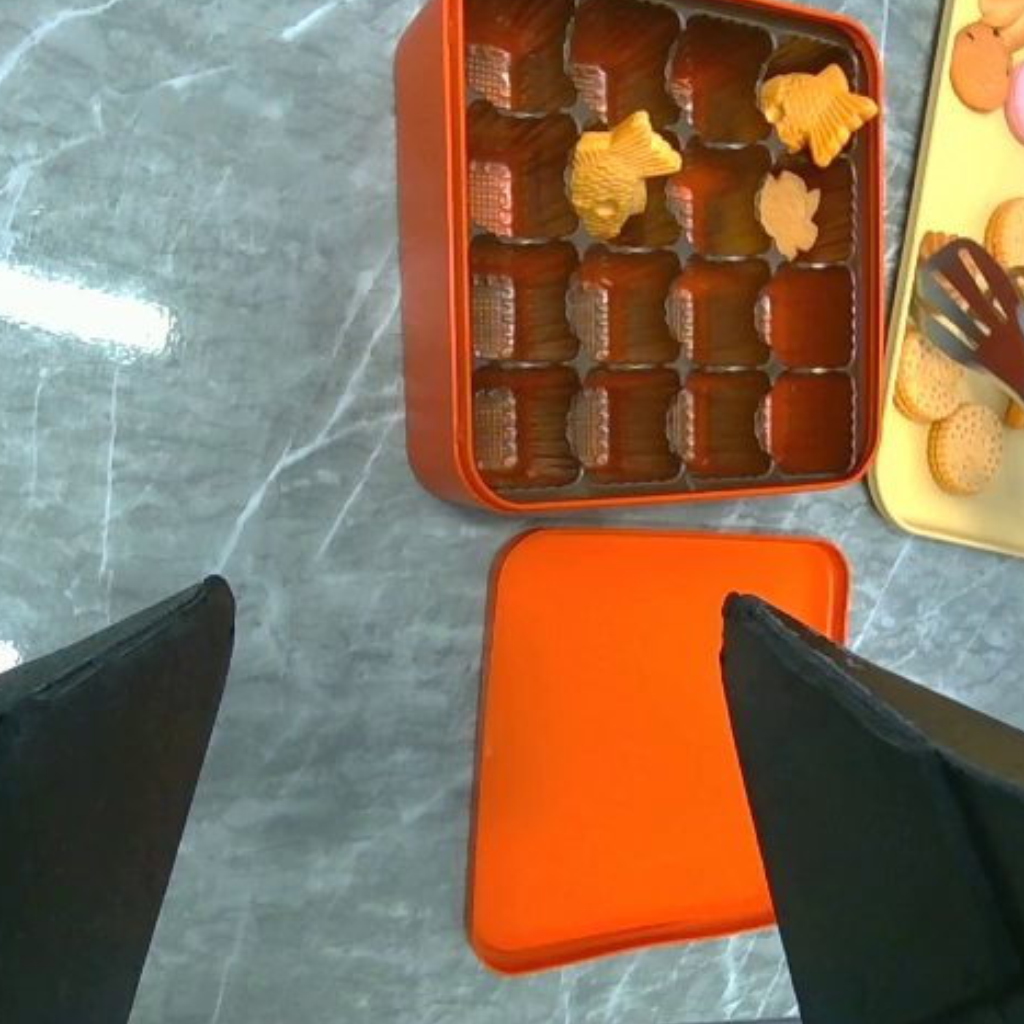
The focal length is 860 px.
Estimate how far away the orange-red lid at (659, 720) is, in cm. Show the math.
True size ≈ 18.7 cm
Opposite edges: (645, 944), (672, 530)
Size in pixels = sqrt((672 - 645)^2 + (944 - 530)^2) = 415 px
Depth = focal length * true size / size in pixels = 860 * 18.7 / 415 = 38.8 cm
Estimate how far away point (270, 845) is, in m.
0.316
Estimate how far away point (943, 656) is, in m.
0.457
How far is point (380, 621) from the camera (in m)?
0.328
